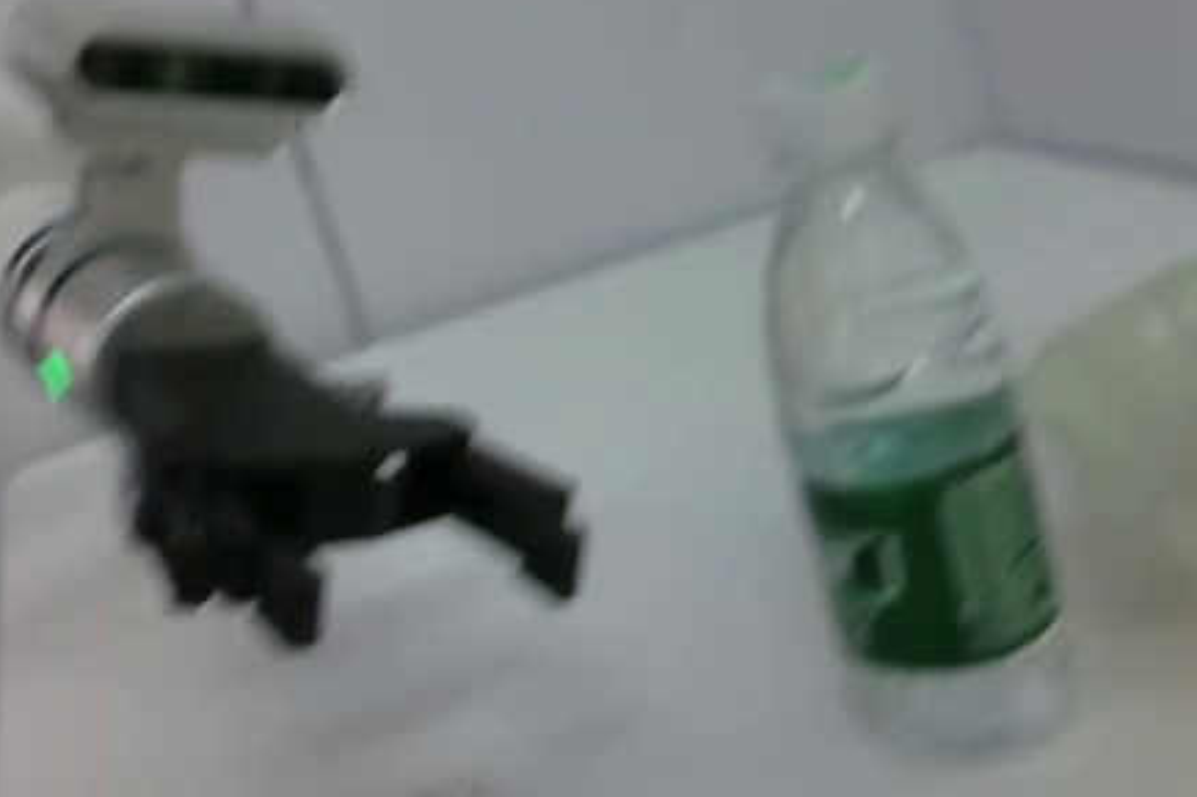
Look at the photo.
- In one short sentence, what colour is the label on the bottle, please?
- The label on the bottle is green.
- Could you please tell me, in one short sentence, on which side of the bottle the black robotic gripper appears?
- The black robotic gripper is to the left of the bottle.
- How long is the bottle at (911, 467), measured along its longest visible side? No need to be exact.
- Approximately 18 centimetres
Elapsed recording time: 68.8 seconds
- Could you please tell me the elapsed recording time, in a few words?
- 68.8 seconds
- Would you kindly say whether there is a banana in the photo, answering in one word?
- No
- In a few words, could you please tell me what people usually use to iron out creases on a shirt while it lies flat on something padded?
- A clothes iron
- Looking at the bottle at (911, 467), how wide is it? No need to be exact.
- Approximately 6 centimetres
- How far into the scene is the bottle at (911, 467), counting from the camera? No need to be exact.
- Approximately 40 centimetres
